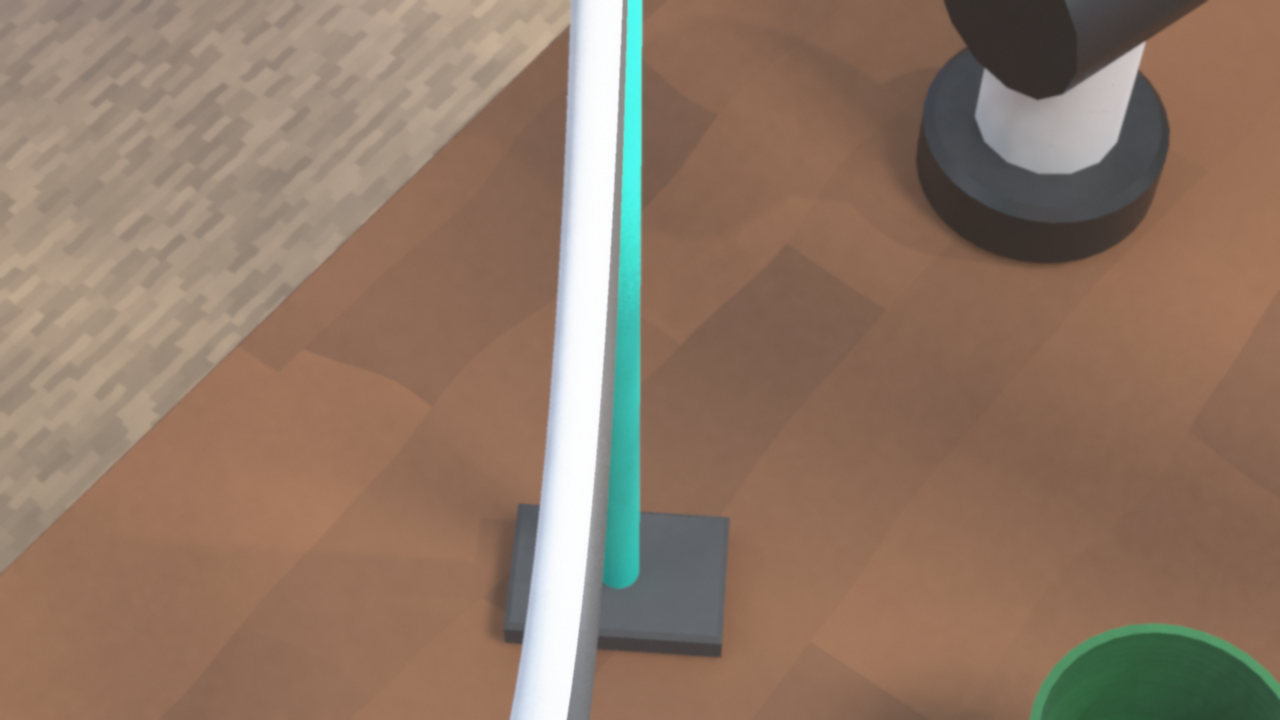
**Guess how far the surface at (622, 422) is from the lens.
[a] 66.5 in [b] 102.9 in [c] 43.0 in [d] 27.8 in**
d

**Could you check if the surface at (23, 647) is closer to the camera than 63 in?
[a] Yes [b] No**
a

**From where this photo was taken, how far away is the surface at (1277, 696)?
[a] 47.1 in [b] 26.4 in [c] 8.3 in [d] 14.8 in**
b

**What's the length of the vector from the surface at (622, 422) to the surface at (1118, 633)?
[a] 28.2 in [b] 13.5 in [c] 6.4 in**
c

